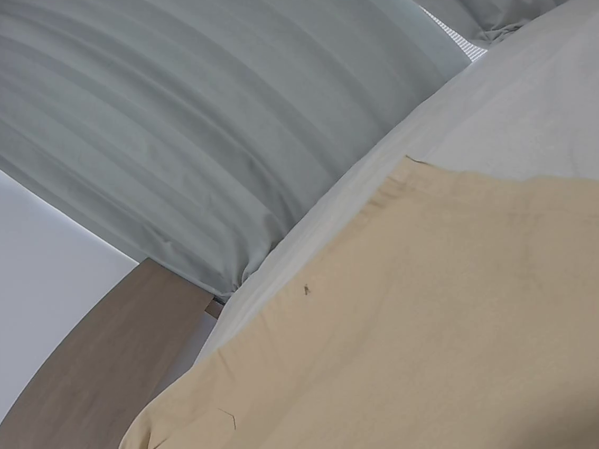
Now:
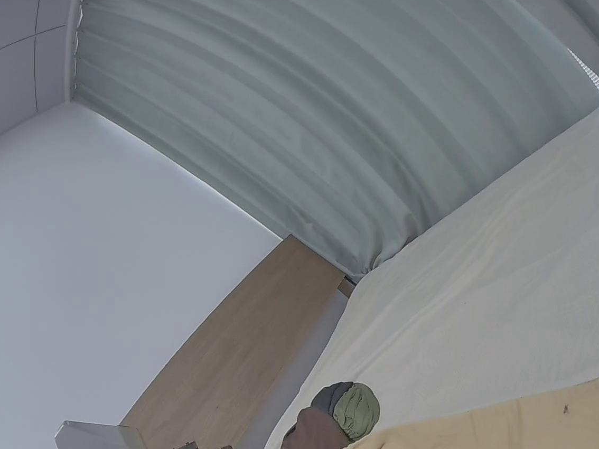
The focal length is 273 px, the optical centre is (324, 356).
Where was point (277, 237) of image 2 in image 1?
[133, 262]
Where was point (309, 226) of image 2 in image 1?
[167, 245]
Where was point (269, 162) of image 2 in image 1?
[117, 178]
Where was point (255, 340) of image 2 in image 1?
[102, 383]
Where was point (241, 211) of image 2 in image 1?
[94, 237]
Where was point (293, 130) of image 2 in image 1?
[139, 137]
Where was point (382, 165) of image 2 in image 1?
[234, 163]
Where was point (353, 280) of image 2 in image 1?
[222, 300]
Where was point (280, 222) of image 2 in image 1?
[135, 244]
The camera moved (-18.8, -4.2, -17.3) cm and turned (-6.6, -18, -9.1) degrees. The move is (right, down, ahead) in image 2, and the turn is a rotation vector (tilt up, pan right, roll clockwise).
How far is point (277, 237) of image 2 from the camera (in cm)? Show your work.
In image 1: (133, 262)
Lens distortion: too large to triangulate
Estimated depth: about 146.1 cm
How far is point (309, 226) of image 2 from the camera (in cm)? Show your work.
In image 1: (167, 245)
Lens distortion: too large to triangulate
Estimated depth: about 139.6 cm
